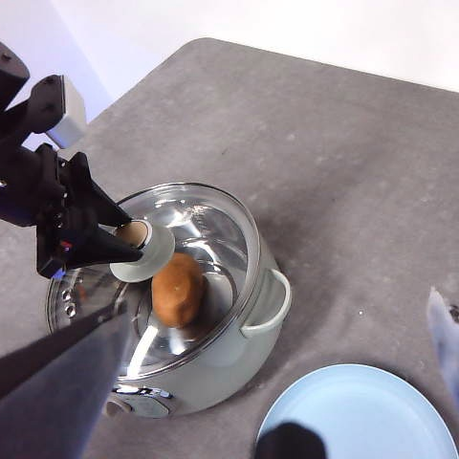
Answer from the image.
[request] Jaw opening for the orange-brown potato at pixel (178, 290) (mm)?
[reply] 59 mm
[request] How long is the orange-brown potato at pixel (178, 290) in reality (mm)?
[reply] 88 mm
[request] What is the distance between the camera and the orange-brown potato at pixel (178, 290) (mm)?
[reply] 479 mm
